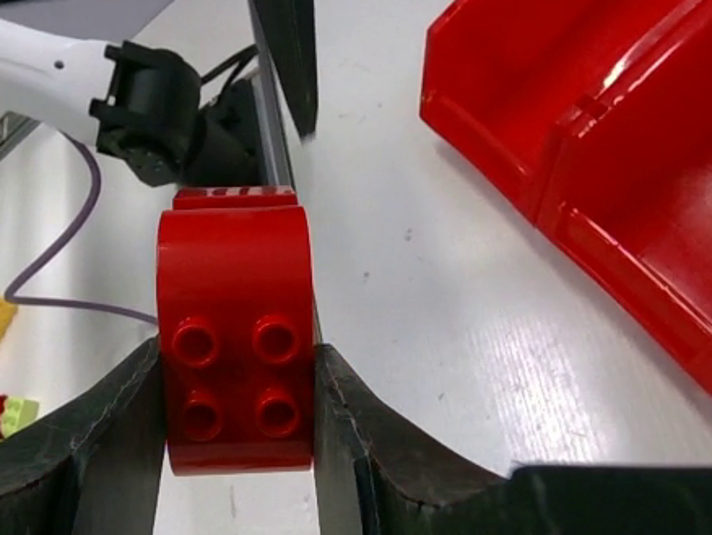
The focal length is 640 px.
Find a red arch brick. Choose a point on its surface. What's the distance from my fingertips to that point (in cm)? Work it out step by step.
Where the fingertips would meet: at (241, 352), depth: about 14.9 cm
Red arch brick: at (234, 313), depth: about 13.3 cm
Ahead = object depth - fingertip depth = 13.3 - 14.9 = -1.6 cm
Right of the fingertips: about -0.1 cm
Down from the fingertips: about -1.0 cm
Distance = sqrt(ahead^2 + right^2 + down^2) = sqrt((-1.6)^2 + (-0.1)^2 + (-1.0)^2) = 1.9 cm
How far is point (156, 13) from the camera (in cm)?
77.2
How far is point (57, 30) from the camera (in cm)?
78.0
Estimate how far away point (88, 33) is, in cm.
78.8
